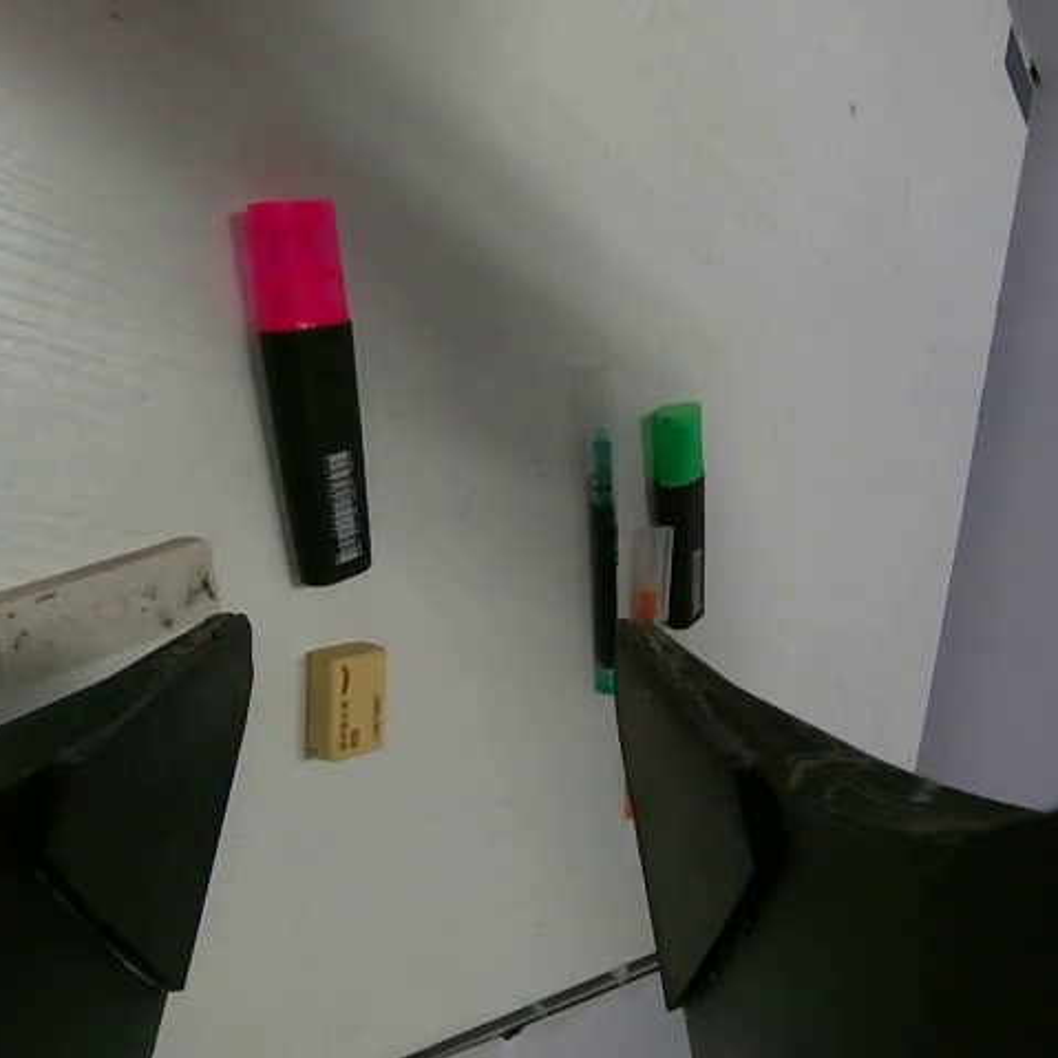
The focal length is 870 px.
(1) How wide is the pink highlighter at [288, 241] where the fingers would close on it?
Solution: Roughly 2.4 centimeters
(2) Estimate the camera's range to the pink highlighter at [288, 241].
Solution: Roughly 22.2 centimeters
